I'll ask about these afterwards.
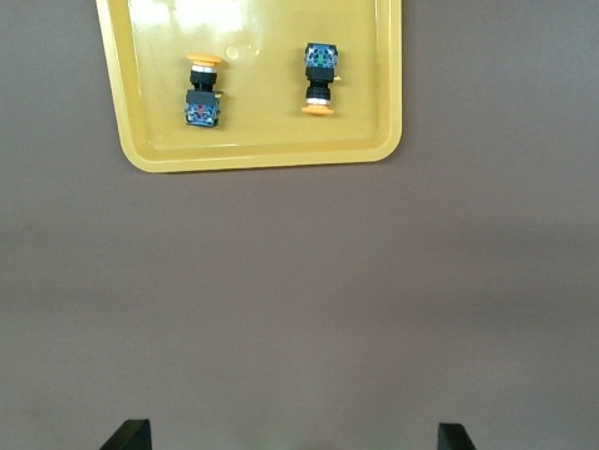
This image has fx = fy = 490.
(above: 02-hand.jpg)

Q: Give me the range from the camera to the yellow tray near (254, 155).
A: 59.8 cm
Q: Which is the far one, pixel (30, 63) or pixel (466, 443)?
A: pixel (30, 63)
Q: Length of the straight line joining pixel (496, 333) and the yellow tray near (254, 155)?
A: 41.3 cm
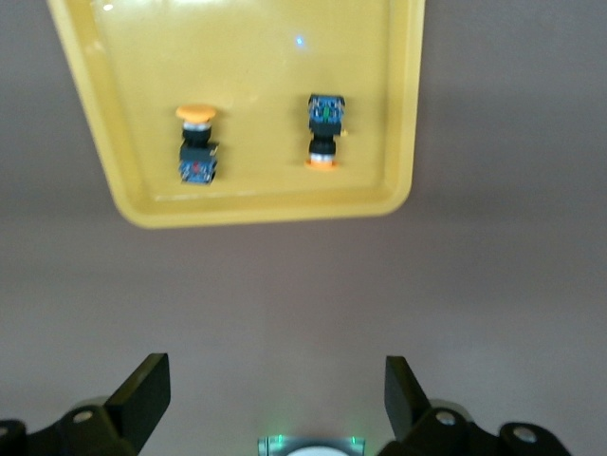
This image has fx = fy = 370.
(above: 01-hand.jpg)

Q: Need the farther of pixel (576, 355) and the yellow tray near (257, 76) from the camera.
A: pixel (576, 355)
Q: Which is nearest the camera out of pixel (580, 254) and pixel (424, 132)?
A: pixel (424, 132)
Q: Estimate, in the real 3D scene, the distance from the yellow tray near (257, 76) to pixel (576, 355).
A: 62.3 cm
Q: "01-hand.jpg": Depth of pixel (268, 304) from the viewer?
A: 51.8 cm
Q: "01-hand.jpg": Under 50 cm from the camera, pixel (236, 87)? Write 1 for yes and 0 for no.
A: 1
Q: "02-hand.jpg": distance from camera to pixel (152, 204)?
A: 64.4 cm
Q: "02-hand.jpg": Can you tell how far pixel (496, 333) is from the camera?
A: 66.2 cm
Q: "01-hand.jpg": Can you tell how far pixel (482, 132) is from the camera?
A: 40.6 cm
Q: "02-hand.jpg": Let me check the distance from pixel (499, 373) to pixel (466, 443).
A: 62.1 cm
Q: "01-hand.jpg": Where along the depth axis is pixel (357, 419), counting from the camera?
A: 64.0 cm
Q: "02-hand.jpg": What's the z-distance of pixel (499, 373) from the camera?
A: 67.8 cm
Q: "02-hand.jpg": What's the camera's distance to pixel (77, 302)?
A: 68.6 cm
